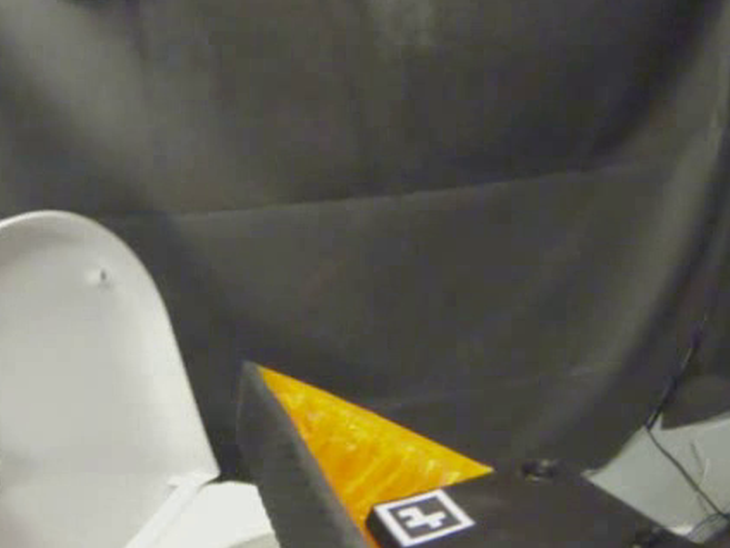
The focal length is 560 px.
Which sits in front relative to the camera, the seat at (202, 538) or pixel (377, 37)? seat at (202, 538)
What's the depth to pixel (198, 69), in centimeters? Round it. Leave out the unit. 63
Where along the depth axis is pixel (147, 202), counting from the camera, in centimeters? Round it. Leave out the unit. 68
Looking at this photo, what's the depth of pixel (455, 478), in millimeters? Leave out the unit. 115
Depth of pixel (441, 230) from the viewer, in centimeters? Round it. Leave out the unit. 80
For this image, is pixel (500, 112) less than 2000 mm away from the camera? Yes
